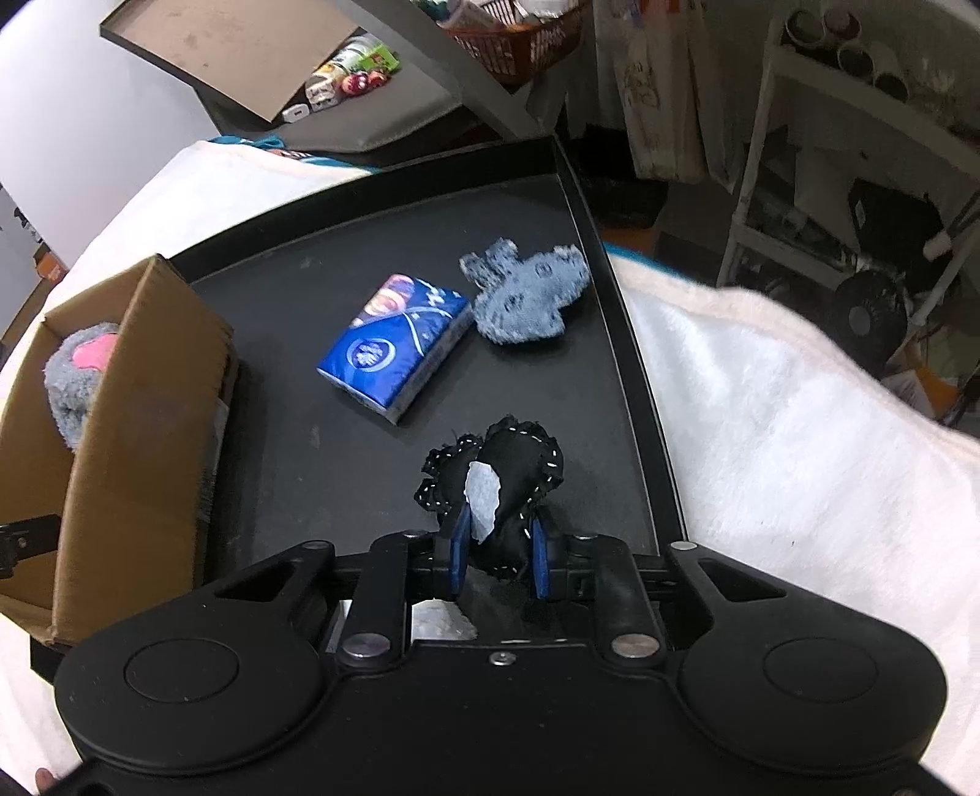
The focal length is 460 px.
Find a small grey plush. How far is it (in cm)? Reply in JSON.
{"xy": [519, 302], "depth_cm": 21.5}
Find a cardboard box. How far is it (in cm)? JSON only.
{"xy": [124, 496], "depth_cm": 14.5}
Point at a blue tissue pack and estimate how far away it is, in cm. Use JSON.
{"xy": [406, 330], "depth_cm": 21.6}
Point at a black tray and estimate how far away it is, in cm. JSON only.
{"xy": [311, 465], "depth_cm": 21.7}
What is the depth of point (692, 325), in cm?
20.7
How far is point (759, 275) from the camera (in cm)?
64.8
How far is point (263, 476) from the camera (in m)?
0.219
